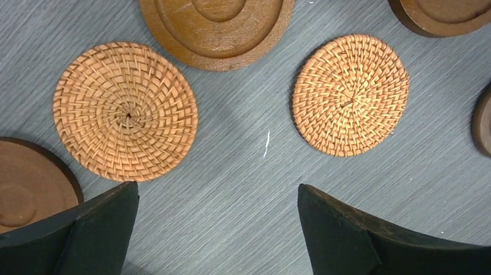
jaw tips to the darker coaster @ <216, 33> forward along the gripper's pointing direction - 11.3 cm
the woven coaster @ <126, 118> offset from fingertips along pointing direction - 7.6 cm
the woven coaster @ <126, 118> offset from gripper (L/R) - left: 7.0 cm
